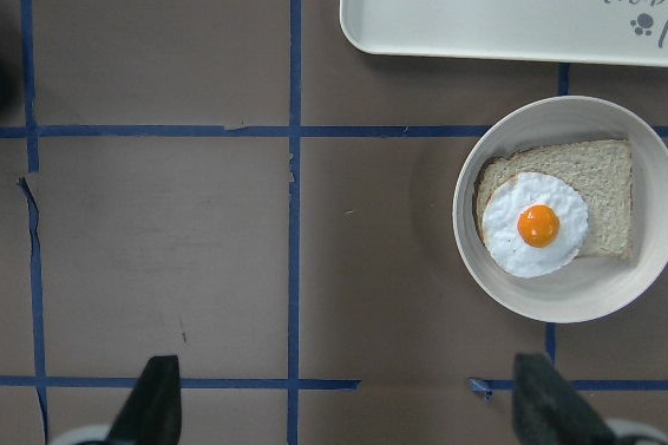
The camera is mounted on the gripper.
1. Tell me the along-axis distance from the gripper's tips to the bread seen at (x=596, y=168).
Something like 32.0cm.
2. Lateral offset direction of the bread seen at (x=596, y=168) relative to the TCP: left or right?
Right, that's it.
